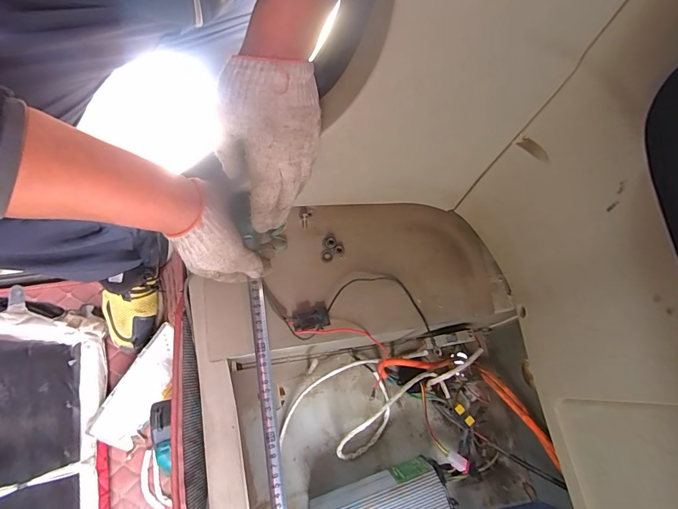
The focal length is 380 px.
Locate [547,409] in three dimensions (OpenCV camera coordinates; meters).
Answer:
(0.242, 0.180, 0.446)

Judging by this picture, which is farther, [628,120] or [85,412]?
[85,412]

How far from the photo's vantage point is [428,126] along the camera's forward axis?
39.9cm

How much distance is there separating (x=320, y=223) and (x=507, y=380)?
1.479ft

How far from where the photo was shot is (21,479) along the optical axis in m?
0.499

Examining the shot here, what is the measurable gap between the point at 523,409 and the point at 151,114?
77.4 centimetres

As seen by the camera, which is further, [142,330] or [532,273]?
[142,330]

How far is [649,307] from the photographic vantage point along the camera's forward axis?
31.3 centimetres

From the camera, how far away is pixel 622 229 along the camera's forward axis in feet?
1.055

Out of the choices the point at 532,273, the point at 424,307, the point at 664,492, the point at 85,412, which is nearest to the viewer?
the point at 664,492

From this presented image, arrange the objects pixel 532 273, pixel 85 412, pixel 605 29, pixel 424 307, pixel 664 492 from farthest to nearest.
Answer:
pixel 85 412, pixel 424 307, pixel 532 273, pixel 664 492, pixel 605 29

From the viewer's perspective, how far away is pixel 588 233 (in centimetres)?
35.6

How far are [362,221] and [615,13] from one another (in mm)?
332

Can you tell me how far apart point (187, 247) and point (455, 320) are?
13.68 inches

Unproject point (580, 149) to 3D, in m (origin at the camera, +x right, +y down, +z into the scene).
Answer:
(0.206, -0.090, 0.330)

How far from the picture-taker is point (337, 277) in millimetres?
503

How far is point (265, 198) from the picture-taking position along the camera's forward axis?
0.349 meters

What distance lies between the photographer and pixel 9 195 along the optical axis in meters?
0.280

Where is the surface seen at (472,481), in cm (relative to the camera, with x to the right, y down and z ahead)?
(22.7, 38.6, 64.7)

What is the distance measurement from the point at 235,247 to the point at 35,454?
1.516 ft

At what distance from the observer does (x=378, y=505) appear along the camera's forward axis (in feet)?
1.761

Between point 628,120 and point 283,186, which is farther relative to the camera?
point 283,186

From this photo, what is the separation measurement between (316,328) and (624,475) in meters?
0.337
